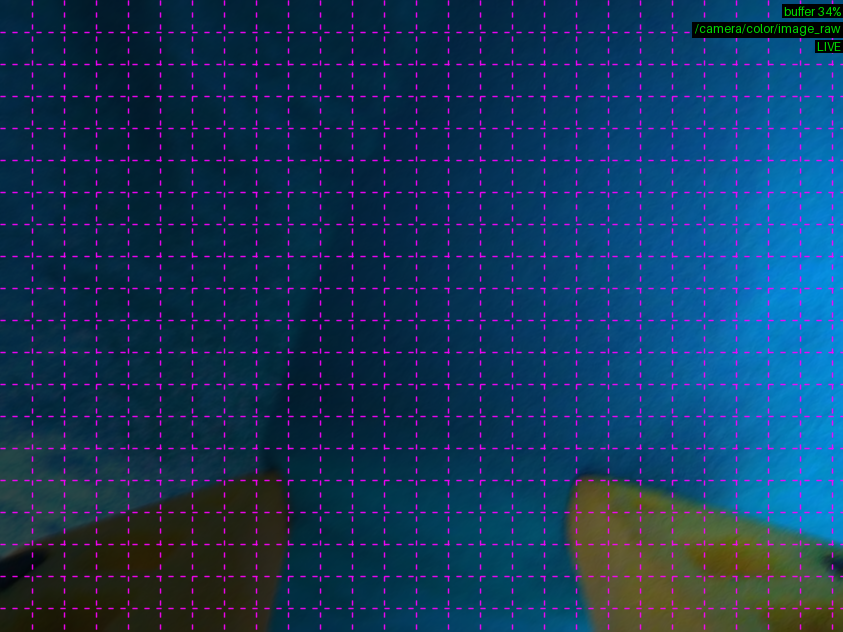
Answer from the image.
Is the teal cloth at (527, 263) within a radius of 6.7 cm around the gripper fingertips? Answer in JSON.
{"answer": true}
